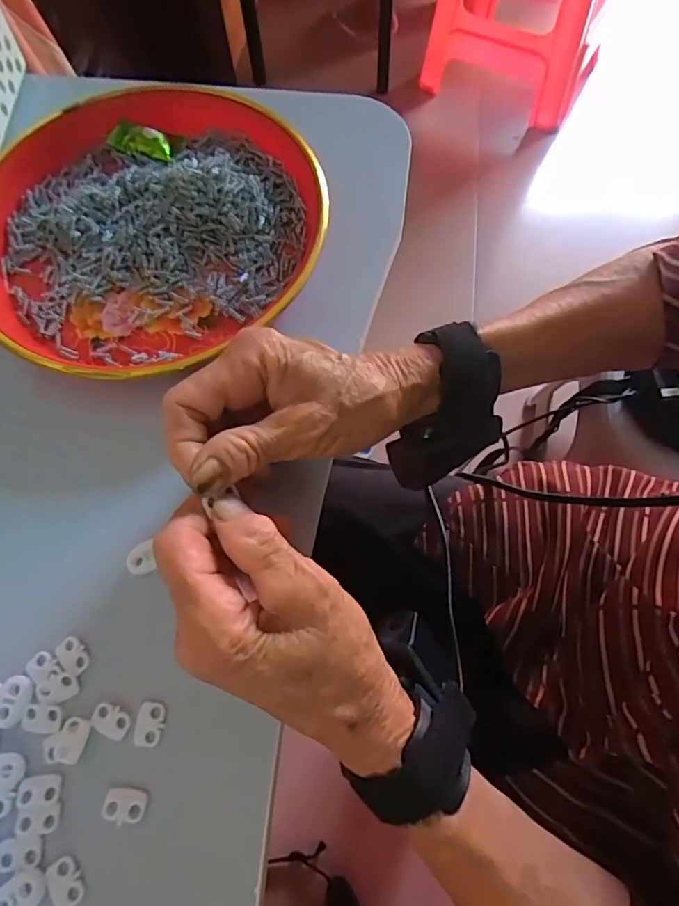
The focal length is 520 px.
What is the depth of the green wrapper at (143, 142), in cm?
35.2
